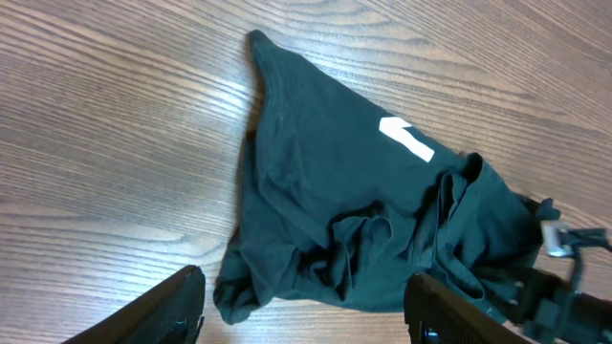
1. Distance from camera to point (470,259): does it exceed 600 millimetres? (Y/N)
N
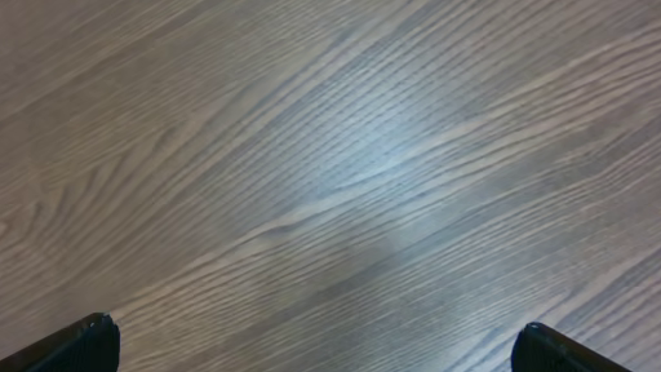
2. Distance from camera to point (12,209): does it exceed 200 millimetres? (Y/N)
Y
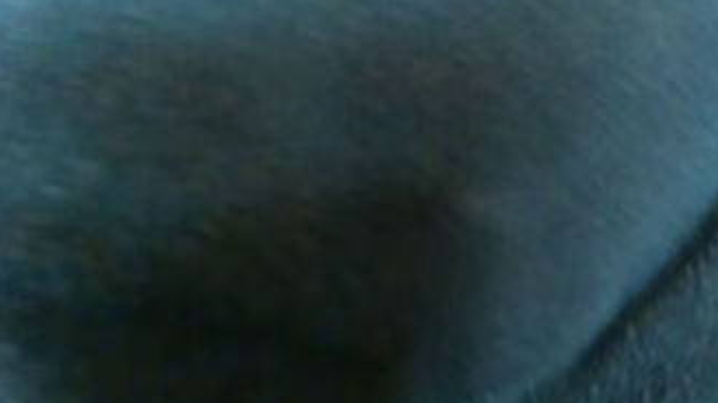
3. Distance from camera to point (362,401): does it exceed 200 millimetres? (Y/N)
N
